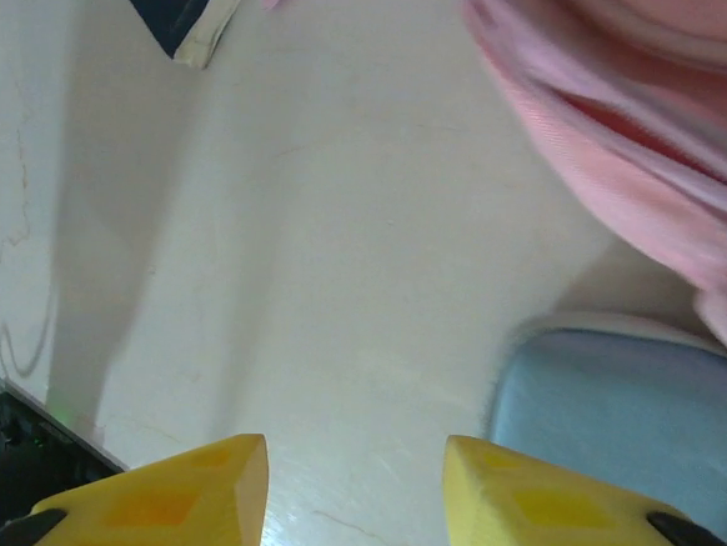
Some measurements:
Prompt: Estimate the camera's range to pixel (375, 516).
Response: ~24.2 cm.

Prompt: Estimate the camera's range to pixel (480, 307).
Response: ~20.0 cm.

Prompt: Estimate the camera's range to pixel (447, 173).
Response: ~19.9 cm.

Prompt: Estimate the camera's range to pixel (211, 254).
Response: ~27.7 cm.

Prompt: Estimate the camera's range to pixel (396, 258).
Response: ~21.6 cm.

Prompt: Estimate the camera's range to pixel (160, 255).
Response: ~30.2 cm.

